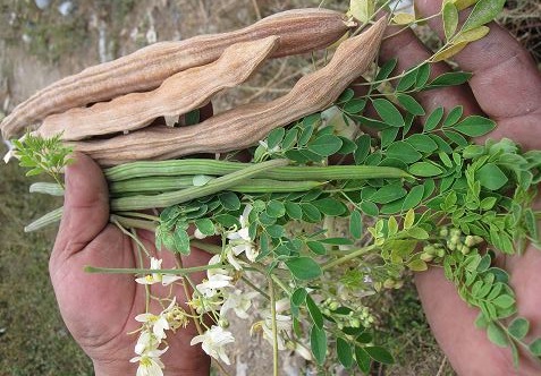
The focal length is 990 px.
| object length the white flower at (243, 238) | 4 centimeters |
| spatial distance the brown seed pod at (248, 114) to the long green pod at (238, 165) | 3 centimeters |
